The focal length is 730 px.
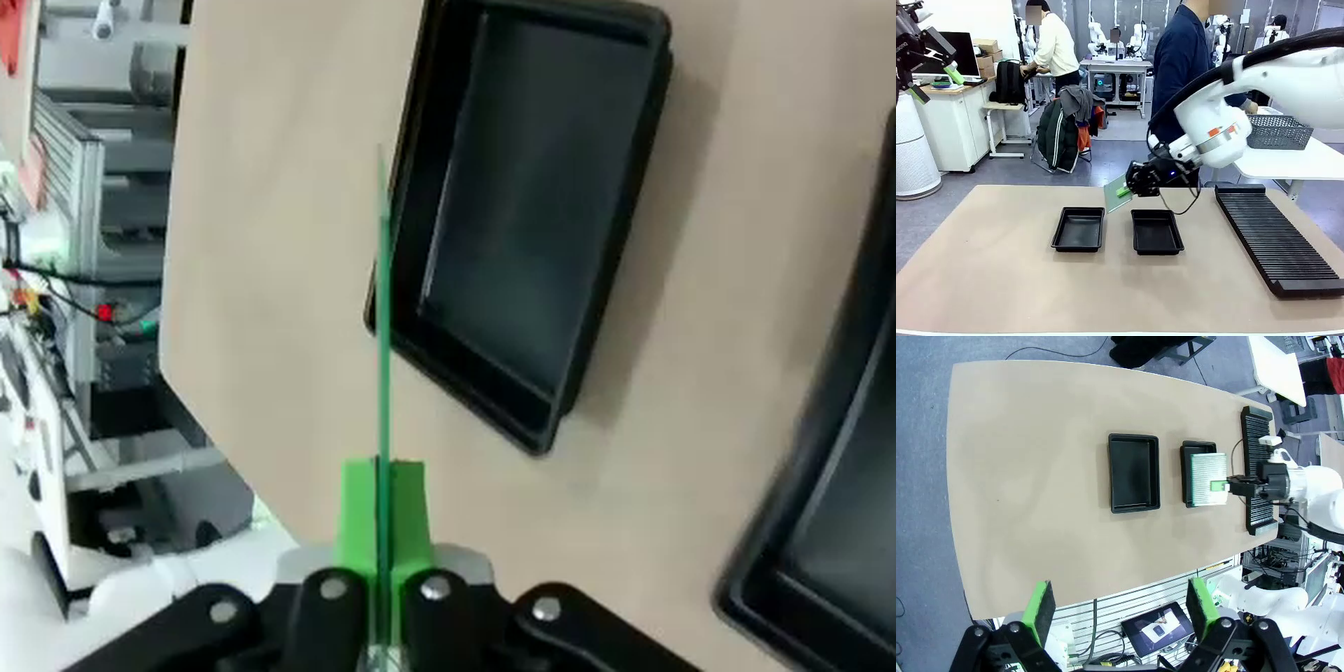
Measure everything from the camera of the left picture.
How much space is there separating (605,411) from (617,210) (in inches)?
3.63

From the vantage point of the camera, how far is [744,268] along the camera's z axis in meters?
0.263

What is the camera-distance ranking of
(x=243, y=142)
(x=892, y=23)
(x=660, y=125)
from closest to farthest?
(x=892, y=23)
(x=660, y=125)
(x=243, y=142)

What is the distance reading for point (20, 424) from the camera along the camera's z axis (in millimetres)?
1946

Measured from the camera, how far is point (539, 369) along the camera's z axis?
0.342 metres

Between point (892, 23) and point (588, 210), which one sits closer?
point (892, 23)

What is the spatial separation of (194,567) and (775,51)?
2.267 feet

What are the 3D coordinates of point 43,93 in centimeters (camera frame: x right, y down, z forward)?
(-120.7, -72.9, 185.3)

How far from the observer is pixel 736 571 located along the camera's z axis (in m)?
0.242

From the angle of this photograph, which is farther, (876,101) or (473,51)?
(473,51)

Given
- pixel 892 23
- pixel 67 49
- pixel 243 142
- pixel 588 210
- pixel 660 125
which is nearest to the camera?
pixel 892 23

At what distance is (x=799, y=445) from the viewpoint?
0.725ft

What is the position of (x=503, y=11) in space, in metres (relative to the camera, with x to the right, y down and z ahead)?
(0.029, -0.153, 0.318)

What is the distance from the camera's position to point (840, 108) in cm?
22.5

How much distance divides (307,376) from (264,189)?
0.144m

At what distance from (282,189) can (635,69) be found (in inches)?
11.60

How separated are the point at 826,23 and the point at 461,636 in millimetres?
242

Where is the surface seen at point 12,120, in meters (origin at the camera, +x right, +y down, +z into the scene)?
(-0.940, -0.469, 1.326)

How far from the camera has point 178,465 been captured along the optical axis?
198.1cm

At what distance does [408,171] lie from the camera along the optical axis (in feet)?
1.178

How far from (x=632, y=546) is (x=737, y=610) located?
0.253 feet

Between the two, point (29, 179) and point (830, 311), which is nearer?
point (830, 311)

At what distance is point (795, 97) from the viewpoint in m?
0.237
